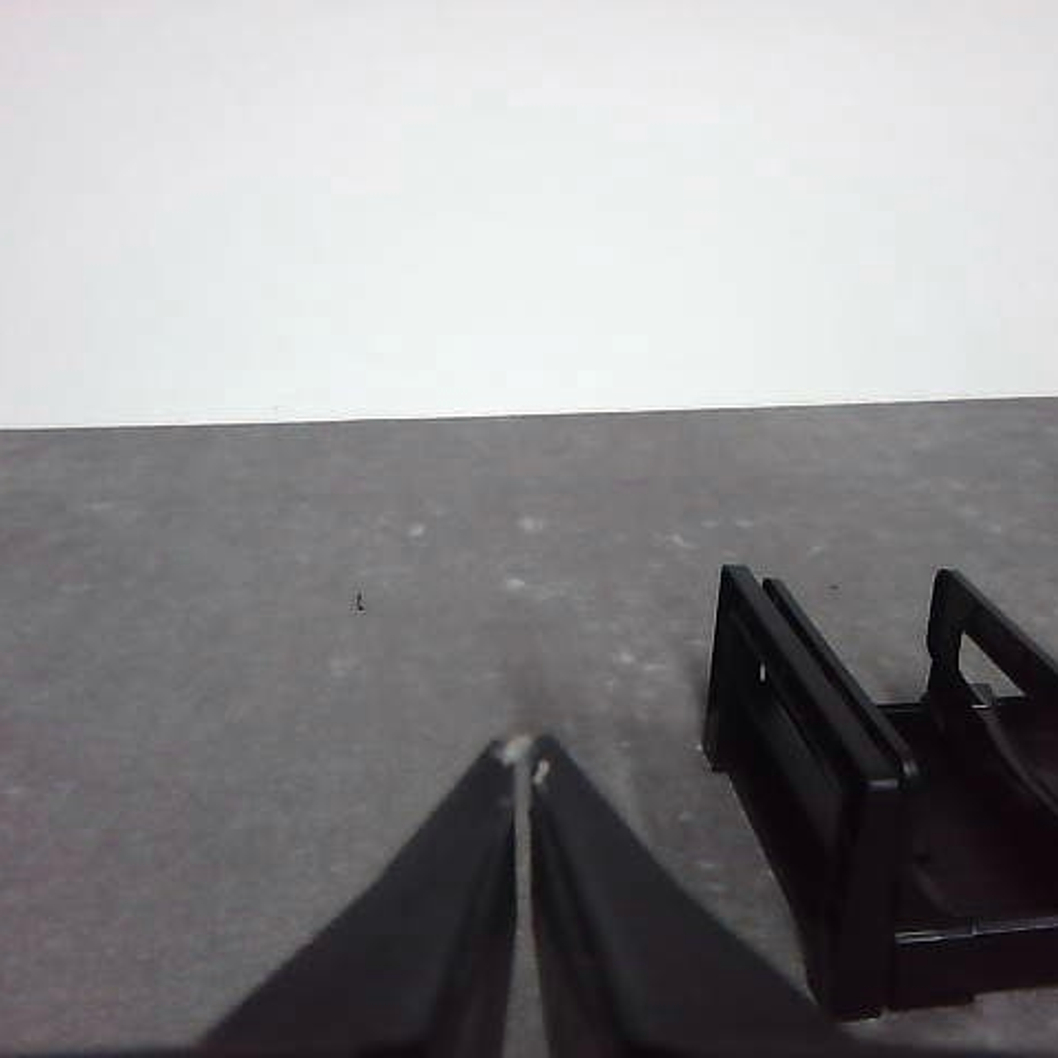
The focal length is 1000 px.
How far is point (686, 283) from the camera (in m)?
0.724
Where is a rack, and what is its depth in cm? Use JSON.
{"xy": [838, 818], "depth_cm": 25.6}
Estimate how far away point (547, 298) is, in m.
0.719
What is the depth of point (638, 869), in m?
0.089
